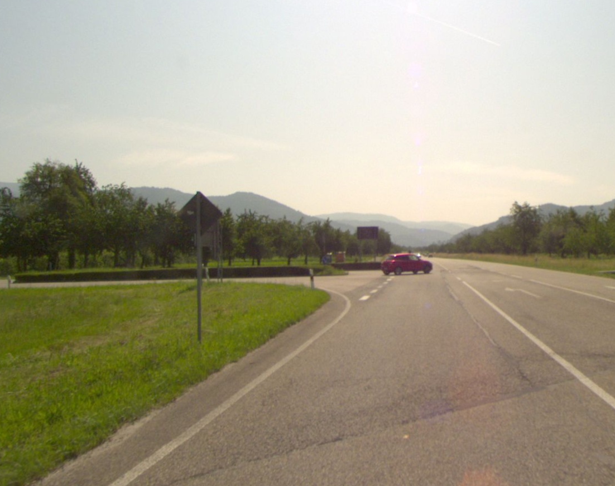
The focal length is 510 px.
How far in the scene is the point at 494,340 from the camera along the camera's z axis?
8.91 meters

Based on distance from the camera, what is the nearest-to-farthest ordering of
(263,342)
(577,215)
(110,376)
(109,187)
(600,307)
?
(110,376) < (263,342) < (600,307) < (577,215) < (109,187)

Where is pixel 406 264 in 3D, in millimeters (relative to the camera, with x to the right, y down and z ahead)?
(7308, 1506, 35428)

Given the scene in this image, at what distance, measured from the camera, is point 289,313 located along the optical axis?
13609 millimetres

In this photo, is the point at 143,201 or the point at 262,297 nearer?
the point at 262,297

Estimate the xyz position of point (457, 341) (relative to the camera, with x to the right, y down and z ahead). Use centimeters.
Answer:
(288, 186, 915)

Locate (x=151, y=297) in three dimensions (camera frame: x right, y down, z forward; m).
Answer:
(-6.74, 2.58, 25.80)

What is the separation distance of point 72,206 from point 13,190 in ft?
21.2

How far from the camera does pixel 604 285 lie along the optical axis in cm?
2061

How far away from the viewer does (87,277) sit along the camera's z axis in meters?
41.2

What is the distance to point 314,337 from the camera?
1059cm

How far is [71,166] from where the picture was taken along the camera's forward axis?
75368 mm

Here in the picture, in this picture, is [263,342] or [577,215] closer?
[263,342]

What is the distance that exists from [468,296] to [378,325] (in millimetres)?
7742

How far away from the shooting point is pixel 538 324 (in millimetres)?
10563

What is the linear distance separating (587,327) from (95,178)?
81940mm

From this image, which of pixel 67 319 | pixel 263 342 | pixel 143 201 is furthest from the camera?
pixel 143 201

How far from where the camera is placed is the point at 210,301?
73.4 feet

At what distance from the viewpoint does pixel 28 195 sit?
72.4 meters

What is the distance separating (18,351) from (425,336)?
8.76 metres

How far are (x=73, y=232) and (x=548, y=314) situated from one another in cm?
6511

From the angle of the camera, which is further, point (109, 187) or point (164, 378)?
point (109, 187)

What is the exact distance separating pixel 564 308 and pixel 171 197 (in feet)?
198
